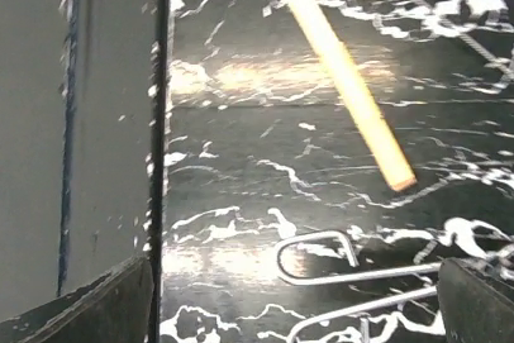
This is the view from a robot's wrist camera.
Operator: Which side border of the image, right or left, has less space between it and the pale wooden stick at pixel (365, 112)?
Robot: right
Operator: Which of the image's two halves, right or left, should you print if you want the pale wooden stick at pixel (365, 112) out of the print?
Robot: left
